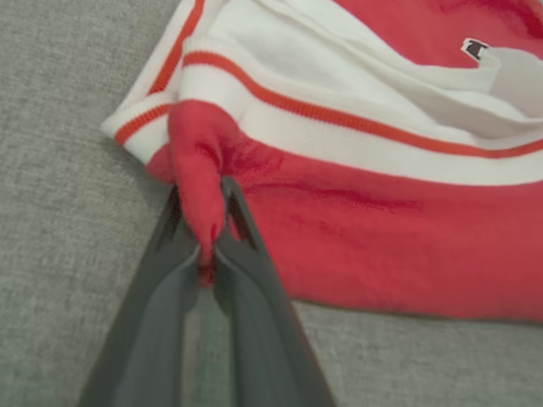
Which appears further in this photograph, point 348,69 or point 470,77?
point 470,77

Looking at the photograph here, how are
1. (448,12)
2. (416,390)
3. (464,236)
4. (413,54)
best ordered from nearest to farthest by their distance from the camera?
(416,390)
(464,236)
(413,54)
(448,12)

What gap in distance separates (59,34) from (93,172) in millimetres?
50

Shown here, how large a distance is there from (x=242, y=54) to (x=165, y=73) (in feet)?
0.08

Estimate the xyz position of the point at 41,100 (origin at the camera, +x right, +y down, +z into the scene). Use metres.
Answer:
(-0.060, -0.027, 0.099)

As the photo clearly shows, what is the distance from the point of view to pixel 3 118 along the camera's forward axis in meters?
0.09

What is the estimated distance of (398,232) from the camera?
0.405ft

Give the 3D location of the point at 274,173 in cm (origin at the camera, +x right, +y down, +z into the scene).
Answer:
(0.1, -0.8, 10.9)

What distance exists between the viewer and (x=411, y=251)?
0.12 meters

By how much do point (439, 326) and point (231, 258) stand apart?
0.244 feet

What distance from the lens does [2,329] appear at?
2.88 inches

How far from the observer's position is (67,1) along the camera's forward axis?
0.392ft

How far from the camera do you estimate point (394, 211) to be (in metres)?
0.13

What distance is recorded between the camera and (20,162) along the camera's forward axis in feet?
0.29

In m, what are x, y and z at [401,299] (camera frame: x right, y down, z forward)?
(0.033, 0.025, 0.120)

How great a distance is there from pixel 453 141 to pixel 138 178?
0.331 ft

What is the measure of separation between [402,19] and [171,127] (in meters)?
0.16

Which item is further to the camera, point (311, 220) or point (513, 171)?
point (513, 171)

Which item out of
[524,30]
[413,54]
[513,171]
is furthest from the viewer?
[524,30]

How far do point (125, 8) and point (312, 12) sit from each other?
0.211 ft

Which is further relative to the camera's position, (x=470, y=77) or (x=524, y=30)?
(x=524, y=30)

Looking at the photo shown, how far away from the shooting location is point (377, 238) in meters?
0.12

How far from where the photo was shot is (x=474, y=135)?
0.504 feet
